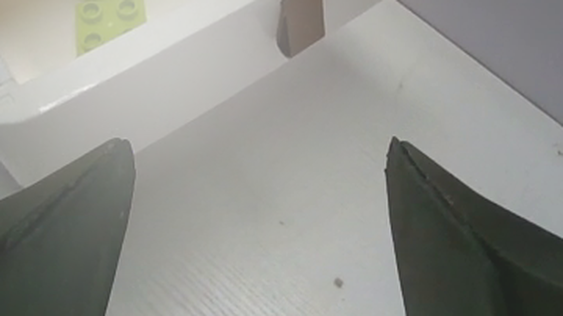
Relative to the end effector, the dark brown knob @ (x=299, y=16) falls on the right.
